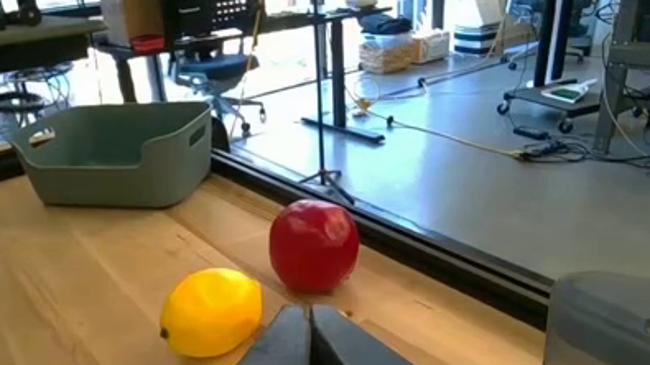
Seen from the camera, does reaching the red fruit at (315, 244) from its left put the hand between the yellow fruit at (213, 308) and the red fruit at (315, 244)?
yes
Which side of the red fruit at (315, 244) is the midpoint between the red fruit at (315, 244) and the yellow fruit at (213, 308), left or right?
left
